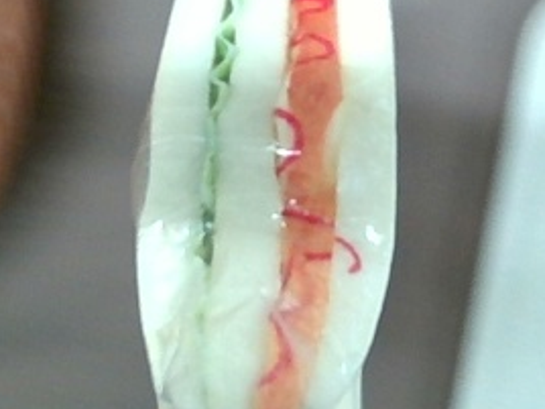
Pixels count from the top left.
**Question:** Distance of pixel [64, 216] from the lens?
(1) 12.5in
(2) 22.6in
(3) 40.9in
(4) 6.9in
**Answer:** (1)

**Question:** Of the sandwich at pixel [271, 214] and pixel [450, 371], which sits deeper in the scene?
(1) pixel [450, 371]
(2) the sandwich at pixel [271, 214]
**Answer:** (1)

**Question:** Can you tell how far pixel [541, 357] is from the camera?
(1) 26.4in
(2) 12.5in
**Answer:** (2)

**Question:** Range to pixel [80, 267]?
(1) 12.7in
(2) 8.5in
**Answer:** (1)

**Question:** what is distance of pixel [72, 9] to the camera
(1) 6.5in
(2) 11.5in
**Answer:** (2)

